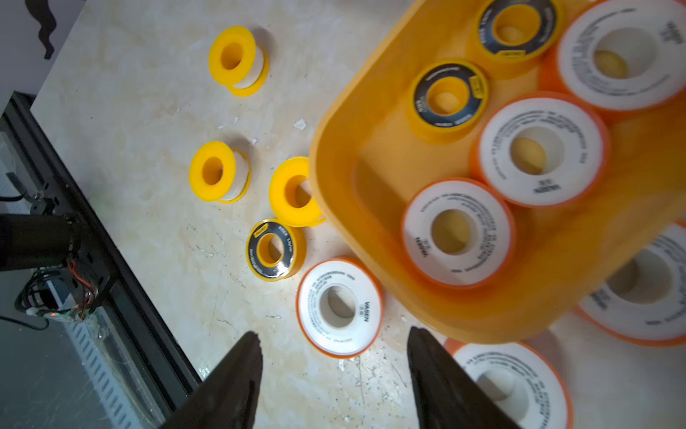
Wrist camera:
Operator: wrist camera: gripper needs up or down to point at the orange-rimmed VASEN tape roll near (539, 155)? Answer in a sentence.
Robot: Per the wrist feed, pointing the jaws at the orange-rimmed VASEN tape roll near (539, 155) needs a move up.
Operator: How far does the yellow sealing-tape roll near (220, 174) sit from the gripper fingertips? No need to be exact. Answer in a sentence.
Robot: The straight-line distance between the gripper tips and the yellow sealing-tape roll near (220, 174) is 221 millimetres.
Operator: Test item: indicate whether the orange-rimmed VASEN tape roll near (539, 155) is located left or right of the gripper. Answer in a sentence.
Robot: Measured against the claw, the orange-rimmed VASEN tape roll near (539, 155) lies right.
